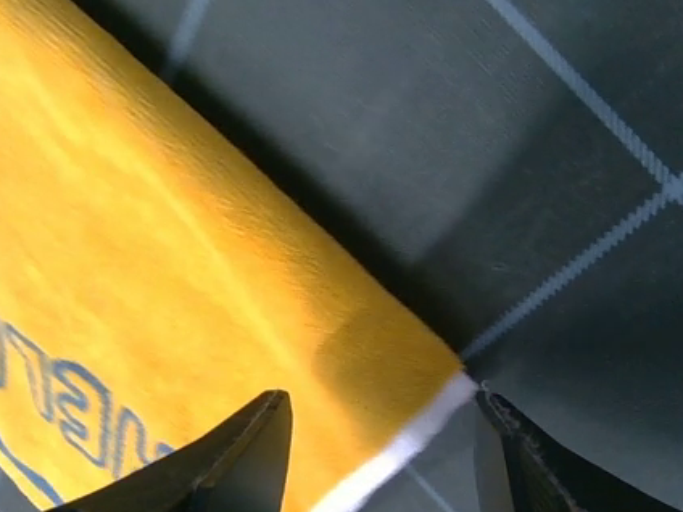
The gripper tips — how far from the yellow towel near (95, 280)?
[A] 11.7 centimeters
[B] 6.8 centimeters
[A]
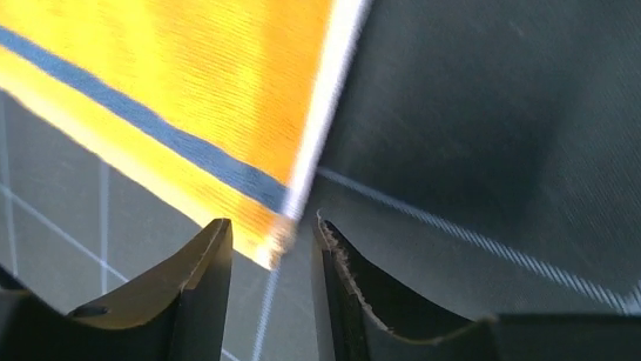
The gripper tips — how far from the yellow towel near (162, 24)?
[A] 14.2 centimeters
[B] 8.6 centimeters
[B]
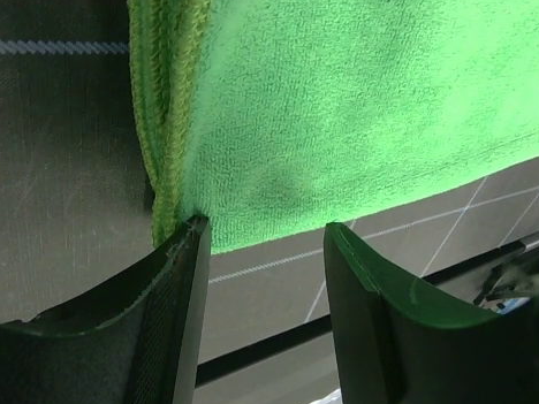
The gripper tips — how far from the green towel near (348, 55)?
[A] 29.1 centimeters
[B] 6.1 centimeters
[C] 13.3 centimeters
[B]
